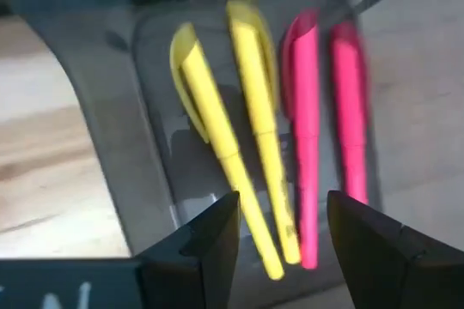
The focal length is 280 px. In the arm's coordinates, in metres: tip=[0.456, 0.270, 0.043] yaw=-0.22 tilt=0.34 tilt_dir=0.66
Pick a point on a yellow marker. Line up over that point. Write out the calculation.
Yellow marker: pixel (188, 63)
Spot straight below the gripper: (269, 191)
Offset right in the picture ≈ -0.038 m
Offset up in the picture ≈ 0.058 m
Picture right, in the arm's axes = (cos(yaw), sin(yaw)) = (cos(-0.22), sin(-0.22)) = (0.976, -0.218)
Picture up, in the arm's axes = (-sin(yaw), cos(yaw)) = (0.218, 0.976)
Move = offset right × picture right + offset up × picture up = -0.038 × (0.976, -0.218) + 0.058 × (0.218, 0.976) = (-0.024, 0.065) m
New position = tip + move = (0.456, 0.270) + (-0.024, 0.065) = (0.432, 0.335) m
Length of the move = √((-0.024)² + 0.065²) = 0.069 m
Already lined up (within 0.02 m)? 0.069 ≥ 0.02, so no
